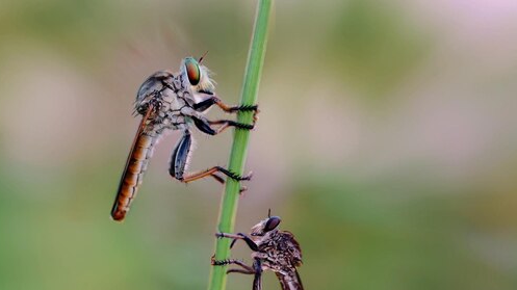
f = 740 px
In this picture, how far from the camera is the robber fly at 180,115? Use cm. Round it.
~7cm

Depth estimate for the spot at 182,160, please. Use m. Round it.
~0.07m

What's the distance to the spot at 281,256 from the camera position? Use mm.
~76mm

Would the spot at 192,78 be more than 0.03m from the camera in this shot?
yes

